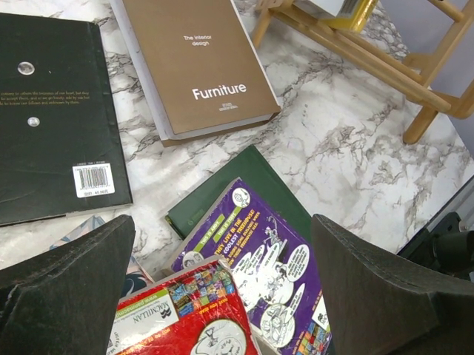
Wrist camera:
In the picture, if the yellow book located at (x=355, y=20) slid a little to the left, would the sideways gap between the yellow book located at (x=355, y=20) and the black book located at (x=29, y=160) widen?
no
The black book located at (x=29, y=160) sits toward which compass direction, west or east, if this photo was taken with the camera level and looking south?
east
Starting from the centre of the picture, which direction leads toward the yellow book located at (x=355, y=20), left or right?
right
